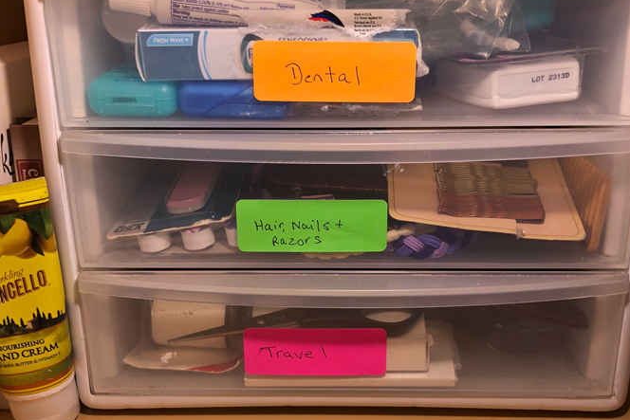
1. What is the true length of the white toothpaste box at pixel 233,47, not its size in pixels? Use millimetres.
174 mm
2. Give the depth of the white container with label at pixel 510,82 relative to the camera. Use millimetres.
579 mm
3. So how long's the white container with label at pixel 510,82? Use millimetres.
92 mm
4. distance camera the clear plastic bag at pixel 460,25
Use millimetres.
592 mm
